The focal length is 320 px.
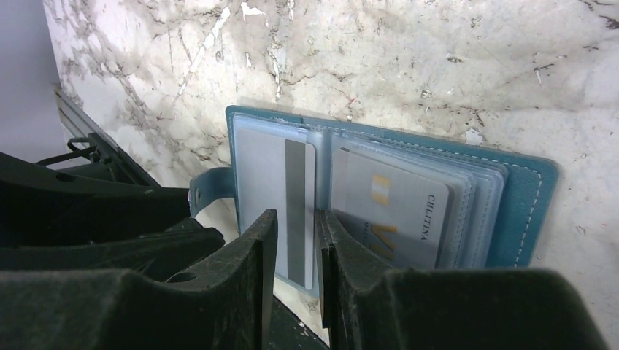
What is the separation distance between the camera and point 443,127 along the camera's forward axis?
0.114 meters

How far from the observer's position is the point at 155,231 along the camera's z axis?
20.6 cm

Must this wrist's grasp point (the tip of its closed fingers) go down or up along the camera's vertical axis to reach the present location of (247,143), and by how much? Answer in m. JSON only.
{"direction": "up", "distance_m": 0.037}

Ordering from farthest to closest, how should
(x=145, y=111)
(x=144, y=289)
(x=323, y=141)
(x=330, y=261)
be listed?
1. (x=145, y=111)
2. (x=323, y=141)
3. (x=330, y=261)
4. (x=144, y=289)

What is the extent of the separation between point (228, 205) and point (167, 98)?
106 millimetres

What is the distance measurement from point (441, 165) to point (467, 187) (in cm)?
1.1

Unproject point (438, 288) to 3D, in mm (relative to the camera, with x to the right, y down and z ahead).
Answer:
(13, 12, 33)

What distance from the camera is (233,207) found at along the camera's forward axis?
0.231 meters

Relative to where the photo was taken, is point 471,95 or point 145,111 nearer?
point 471,95

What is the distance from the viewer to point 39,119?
556 mm

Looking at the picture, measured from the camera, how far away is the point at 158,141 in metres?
0.295

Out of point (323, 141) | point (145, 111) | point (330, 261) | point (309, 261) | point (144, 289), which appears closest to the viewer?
point (144, 289)

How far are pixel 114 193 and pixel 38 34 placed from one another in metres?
0.504

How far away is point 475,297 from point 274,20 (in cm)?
15.8

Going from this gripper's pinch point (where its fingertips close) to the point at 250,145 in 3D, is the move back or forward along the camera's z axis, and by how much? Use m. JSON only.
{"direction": "forward", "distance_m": 0.026}

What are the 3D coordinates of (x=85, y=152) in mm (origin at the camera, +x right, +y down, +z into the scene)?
(-299, -33, 413)

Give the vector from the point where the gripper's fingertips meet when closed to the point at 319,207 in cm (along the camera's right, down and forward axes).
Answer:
(1.0, -0.4, 0.6)

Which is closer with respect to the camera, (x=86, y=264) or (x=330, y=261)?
(x=330, y=261)

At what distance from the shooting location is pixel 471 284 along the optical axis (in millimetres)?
33

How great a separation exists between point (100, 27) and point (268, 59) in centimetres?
26.9

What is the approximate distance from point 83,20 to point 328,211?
394 mm

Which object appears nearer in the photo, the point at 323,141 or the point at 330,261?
the point at 330,261

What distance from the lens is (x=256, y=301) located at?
8.9 cm

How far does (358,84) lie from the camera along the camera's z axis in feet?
0.438

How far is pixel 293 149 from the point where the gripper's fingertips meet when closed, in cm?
3.3

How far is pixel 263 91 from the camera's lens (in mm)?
176

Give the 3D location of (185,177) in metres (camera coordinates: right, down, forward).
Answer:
(-0.110, 0.000, 0.275)
